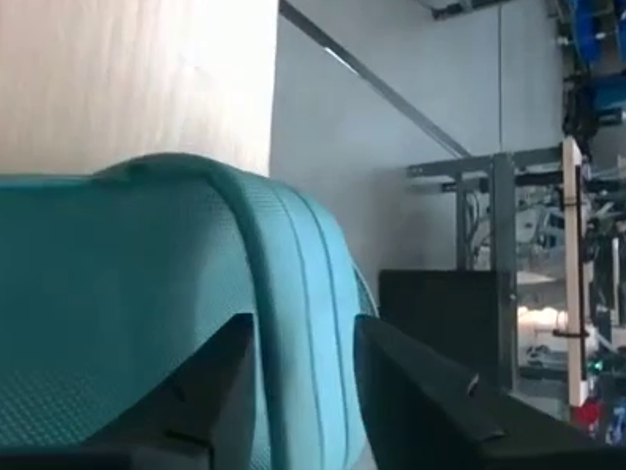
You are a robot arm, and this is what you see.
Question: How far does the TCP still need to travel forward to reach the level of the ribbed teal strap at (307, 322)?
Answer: 12 mm

